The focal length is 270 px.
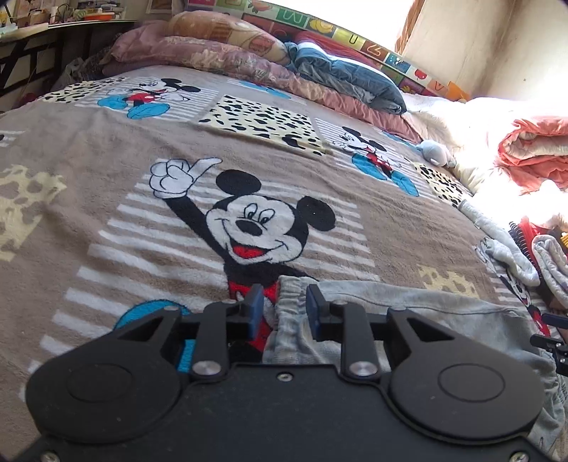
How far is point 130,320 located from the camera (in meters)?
0.162

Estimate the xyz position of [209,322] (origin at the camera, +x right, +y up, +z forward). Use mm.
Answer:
(-26, -31, 82)

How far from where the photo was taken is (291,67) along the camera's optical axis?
0.972 meters

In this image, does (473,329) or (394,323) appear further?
(473,329)

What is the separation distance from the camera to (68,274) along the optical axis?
0.163 meters

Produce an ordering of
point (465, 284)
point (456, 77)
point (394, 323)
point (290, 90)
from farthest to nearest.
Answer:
1. point (456, 77)
2. point (290, 90)
3. point (465, 284)
4. point (394, 323)

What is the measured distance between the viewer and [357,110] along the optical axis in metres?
1.039

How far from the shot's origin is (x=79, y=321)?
0.463 feet

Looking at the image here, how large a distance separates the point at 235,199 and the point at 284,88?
82.9 centimetres

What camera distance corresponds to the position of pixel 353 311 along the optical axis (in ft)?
0.308

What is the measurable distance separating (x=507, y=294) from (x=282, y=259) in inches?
18.80

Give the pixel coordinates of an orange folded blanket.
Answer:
[536, 153]

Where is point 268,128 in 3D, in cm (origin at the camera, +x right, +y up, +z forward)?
(-3.8, 22.9, 56.8)

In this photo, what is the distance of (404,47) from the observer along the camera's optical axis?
1256mm

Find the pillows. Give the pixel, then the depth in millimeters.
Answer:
(230, 34), 907 millimeters

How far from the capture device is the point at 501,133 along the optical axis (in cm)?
66.5

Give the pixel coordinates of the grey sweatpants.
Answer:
[441, 320]

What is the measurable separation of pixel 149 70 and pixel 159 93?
33.6 centimetres

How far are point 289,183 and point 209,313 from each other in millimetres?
312

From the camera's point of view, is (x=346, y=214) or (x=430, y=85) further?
(x=430, y=85)
